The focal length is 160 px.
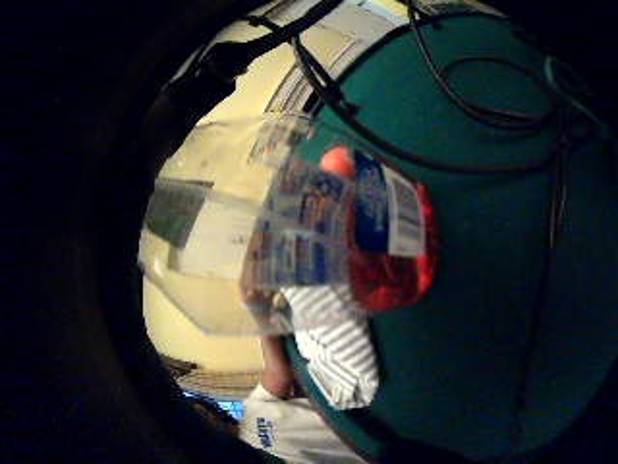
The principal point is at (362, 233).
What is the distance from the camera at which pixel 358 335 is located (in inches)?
5.50

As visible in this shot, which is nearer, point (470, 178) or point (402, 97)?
point (470, 178)

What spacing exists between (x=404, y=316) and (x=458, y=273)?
0.07 meters

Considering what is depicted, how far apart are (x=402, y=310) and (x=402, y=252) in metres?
0.09

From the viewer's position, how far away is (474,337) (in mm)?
79

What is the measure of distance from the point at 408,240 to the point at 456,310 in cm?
7.5

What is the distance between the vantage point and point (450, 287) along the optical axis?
0.10m

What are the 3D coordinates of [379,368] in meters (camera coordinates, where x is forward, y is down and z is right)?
(0.133, 0.149, 0.019)

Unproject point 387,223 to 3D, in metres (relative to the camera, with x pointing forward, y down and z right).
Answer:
(0.068, -0.005, 0.011)

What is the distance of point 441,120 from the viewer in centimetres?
12.8

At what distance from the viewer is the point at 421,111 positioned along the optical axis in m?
0.15

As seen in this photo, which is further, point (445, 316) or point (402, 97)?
point (402, 97)

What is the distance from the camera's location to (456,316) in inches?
3.75

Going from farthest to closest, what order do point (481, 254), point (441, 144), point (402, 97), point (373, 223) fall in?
1. point (402, 97)
2. point (441, 144)
3. point (481, 254)
4. point (373, 223)

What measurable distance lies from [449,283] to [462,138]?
5.10 inches

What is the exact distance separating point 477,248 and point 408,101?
8.68 inches

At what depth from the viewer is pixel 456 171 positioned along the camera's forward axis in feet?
0.30

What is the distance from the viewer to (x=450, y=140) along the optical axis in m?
0.12

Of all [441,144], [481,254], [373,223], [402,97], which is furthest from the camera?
[402,97]

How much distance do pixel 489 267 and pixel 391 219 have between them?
3.24 inches

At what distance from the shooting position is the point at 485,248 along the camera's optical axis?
0.09 metres

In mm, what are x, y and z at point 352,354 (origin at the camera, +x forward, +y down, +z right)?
(132, 124, -10)

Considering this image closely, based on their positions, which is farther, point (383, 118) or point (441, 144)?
point (383, 118)
